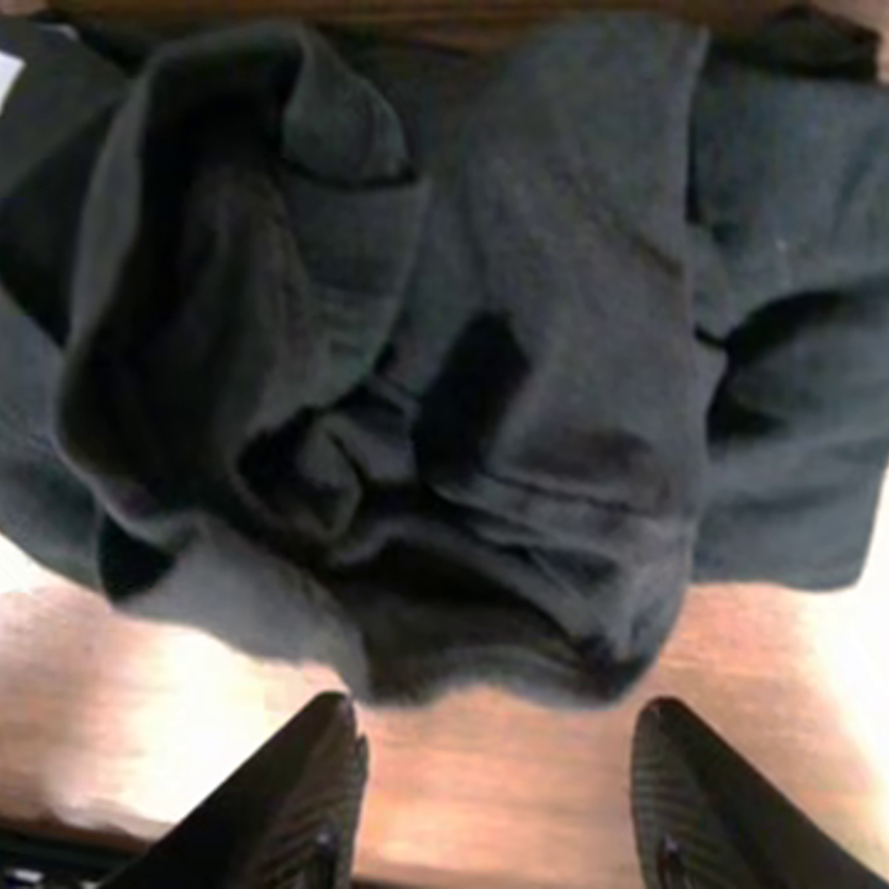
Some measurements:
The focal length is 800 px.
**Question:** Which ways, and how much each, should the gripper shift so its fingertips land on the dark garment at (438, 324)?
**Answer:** Left: 1.3cm / up: 2.2cm / forward: 9.8cm

